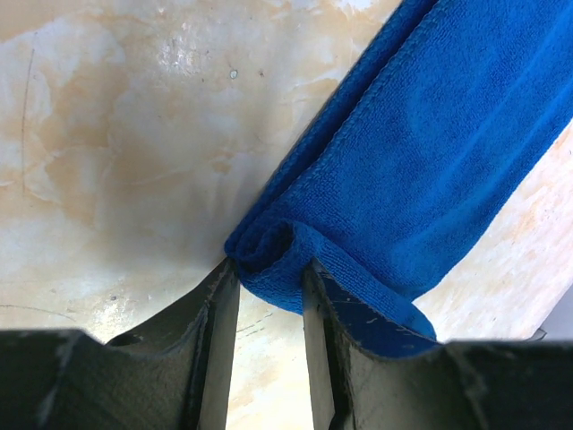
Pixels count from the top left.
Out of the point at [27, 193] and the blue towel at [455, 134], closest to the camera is the point at [27, 193].
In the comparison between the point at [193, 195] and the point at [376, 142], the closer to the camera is the point at [193, 195].
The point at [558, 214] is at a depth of 15.4 inches.
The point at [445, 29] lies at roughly 5.7 inches from the camera.
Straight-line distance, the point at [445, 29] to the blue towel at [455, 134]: 2.0 inches.
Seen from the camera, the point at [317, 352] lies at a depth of 4.0 inches.
